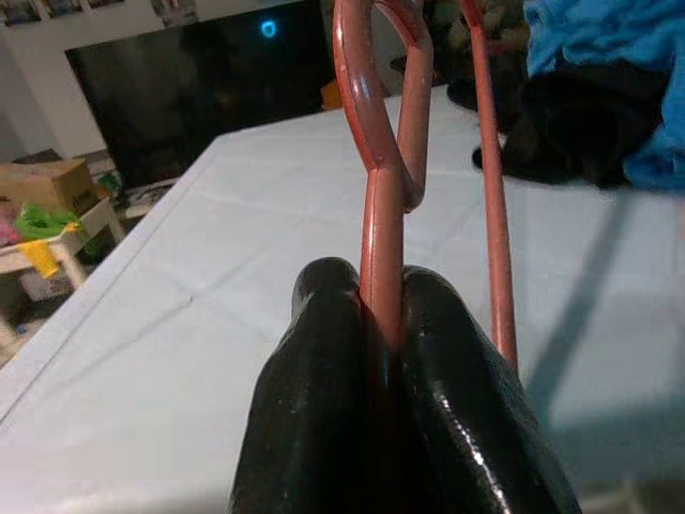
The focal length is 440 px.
Is the spot at pixel column 29, row 351 at a shallower depth than the spot at pixel column 535, row 42? Reply YES or NO. YES
The spot at pixel column 84, row 328 closer than the spot at pixel column 469, row 185? Reply YES or NO. YES
Okay, the spot at pixel column 76, row 404 versus the spot at pixel column 97, row 313: which one's closer to the camera? The spot at pixel column 76, row 404
Find the distance between the spot at pixel column 620, row 154 and the camera. A rough figure will do. 26 centimetres
